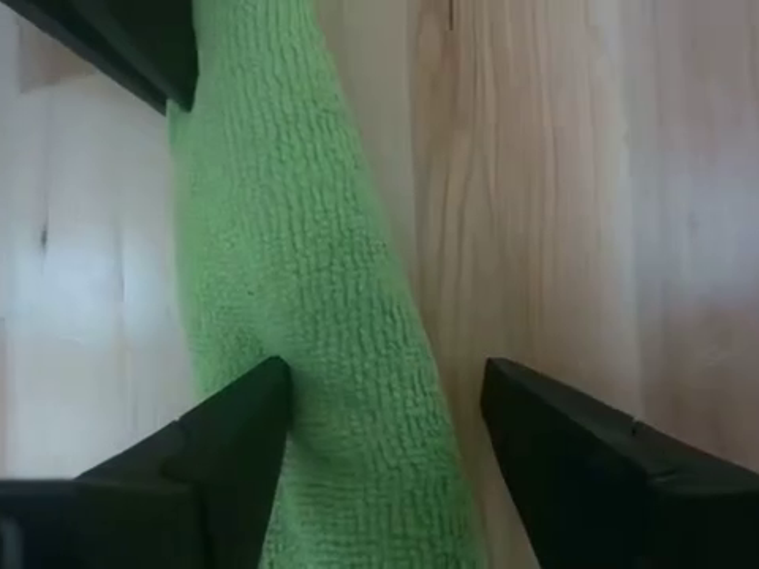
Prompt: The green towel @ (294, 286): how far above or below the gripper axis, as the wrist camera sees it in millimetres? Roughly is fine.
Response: up 18 millimetres

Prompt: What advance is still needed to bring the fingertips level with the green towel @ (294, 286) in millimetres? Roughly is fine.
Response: 6 millimetres

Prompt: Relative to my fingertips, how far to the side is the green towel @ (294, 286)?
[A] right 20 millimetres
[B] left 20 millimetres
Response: B

